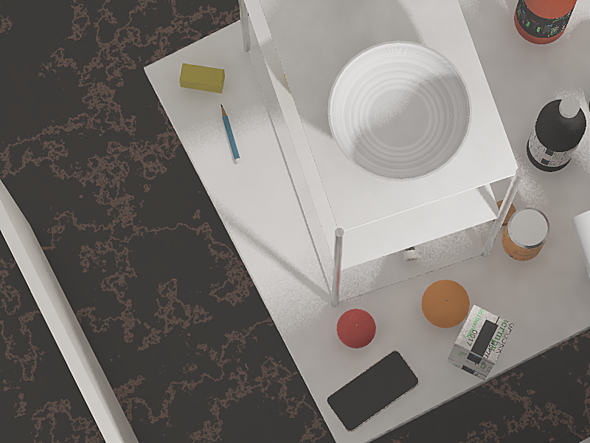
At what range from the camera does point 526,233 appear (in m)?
3.620

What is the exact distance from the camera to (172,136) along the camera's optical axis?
4.526 m

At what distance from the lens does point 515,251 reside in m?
3.671

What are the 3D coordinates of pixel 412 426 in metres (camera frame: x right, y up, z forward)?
(0.225, -0.391, 4.417)

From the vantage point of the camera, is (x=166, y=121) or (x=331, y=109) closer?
(x=331, y=109)

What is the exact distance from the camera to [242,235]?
12.292 feet

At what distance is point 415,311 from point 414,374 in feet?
0.341

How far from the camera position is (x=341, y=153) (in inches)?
122.86

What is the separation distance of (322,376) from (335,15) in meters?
0.761

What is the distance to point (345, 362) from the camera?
3707 millimetres

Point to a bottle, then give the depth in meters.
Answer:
(556, 134), 3.557 meters

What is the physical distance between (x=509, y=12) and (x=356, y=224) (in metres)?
0.836

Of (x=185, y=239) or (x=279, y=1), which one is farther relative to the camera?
(x=185, y=239)

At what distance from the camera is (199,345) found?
444.9cm

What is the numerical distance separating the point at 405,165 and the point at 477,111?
126 mm

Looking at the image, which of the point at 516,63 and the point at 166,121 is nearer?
the point at 516,63

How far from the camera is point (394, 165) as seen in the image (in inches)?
122.20

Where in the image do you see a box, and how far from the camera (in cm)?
[479,342], 348.9 cm

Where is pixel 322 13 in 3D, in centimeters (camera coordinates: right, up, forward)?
(3.8, 28.3, 315.7)
